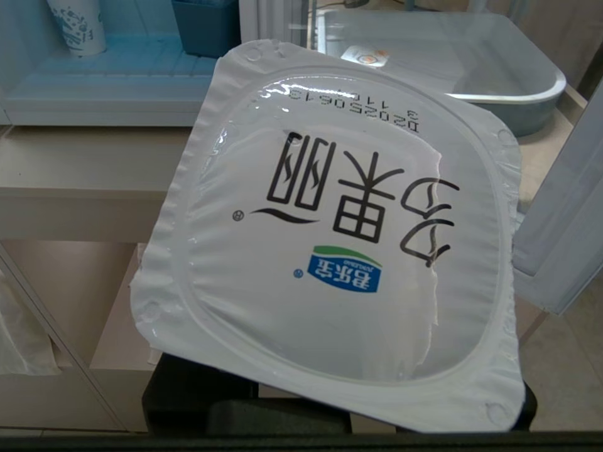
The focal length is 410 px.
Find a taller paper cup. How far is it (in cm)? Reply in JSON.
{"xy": [80, 22], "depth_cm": 57.1}
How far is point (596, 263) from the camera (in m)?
0.28
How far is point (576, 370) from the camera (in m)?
1.26
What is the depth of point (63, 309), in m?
0.74
